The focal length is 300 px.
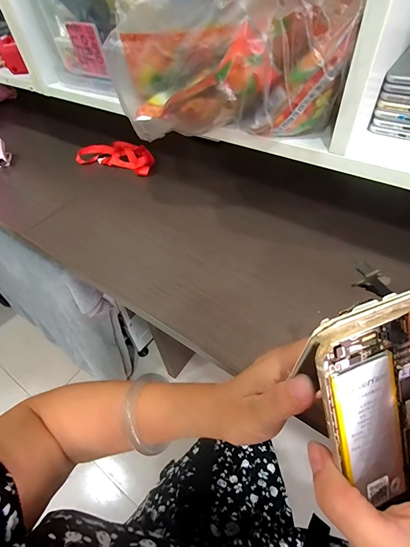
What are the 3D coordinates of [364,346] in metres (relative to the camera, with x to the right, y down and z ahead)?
(0.079, 0.036, 0.147)

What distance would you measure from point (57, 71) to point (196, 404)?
555 millimetres

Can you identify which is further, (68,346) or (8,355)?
(8,355)

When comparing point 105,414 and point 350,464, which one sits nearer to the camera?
point 350,464

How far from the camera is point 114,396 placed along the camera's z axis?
0.28 meters

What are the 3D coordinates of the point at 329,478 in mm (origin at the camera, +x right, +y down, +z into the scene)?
(61, 101, 146)

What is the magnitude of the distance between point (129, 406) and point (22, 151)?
2.072 ft

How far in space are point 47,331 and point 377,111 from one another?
1150mm

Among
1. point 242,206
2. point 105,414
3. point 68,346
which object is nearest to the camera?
point 105,414

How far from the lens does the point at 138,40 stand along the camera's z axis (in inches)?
11.04

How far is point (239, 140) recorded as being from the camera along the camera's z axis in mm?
341

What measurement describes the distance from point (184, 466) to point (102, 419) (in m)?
0.35

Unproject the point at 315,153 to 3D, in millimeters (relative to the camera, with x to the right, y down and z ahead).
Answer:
(112, -122, 301)

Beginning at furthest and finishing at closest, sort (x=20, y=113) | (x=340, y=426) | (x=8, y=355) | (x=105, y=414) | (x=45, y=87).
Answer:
1. (x=8, y=355)
2. (x=20, y=113)
3. (x=45, y=87)
4. (x=105, y=414)
5. (x=340, y=426)

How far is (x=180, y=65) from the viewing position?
26.8 cm

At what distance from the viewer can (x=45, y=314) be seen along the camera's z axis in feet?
3.35

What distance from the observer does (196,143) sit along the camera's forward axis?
0.56 meters

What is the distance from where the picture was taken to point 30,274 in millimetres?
870

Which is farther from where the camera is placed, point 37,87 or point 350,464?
point 37,87

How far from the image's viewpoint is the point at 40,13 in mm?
441

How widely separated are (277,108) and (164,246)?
0.23m

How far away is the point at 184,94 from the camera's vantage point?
285 millimetres

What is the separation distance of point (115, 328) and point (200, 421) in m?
0.78
